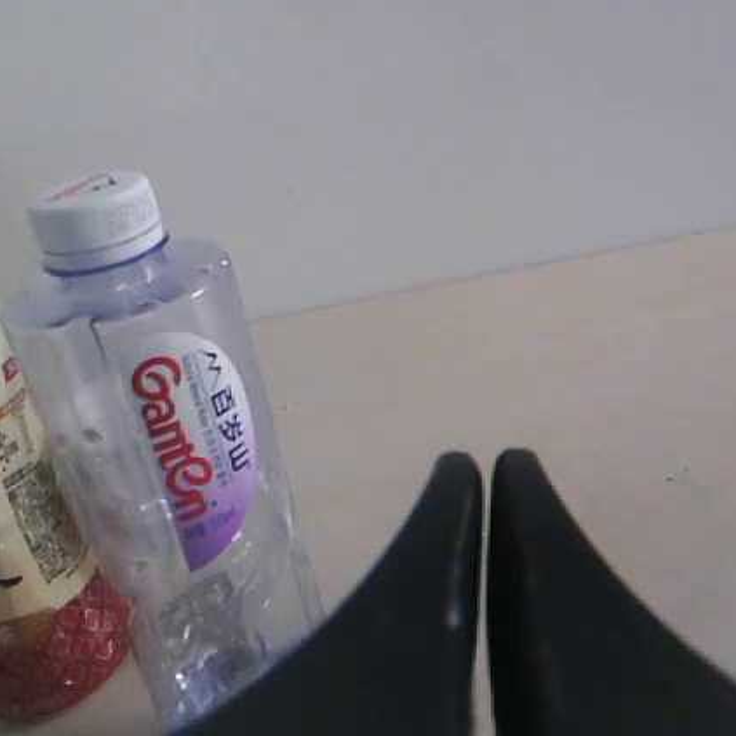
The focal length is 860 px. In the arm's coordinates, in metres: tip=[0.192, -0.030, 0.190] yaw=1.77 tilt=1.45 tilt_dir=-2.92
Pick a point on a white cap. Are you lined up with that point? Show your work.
White cap: at (96, 221)
Where the gripper would land if it went straight down: below the image
Error right in the image ~ -0.101 m
Error up in the image ~ 0.116 m
Image right, in the arm's axes = (cos(yaw), sin(yaw)) = (cos(1.77), sin(1.77)) = (-0.198, 0.980)
Image up, in the arm's axes = (-sin(yaw), cos(yaw)) = (-0.980, -0.198)
Move = error right * image right + error up * image up = -0.101 * (-0.198, 0.980) + 0.116 * (-0.980, -0.198) = (-0.094, -0.122) m
Goal = tip + move = (0.192, -0.030) + (-0.094, -0.122) = (0.098, -0.152) m
Distance to move = sqrt((-0.094)**2 + (-0.122)**2) = 0.154 m
Lined up (within 0.02 m)? 0.154 >= 0.02, so no
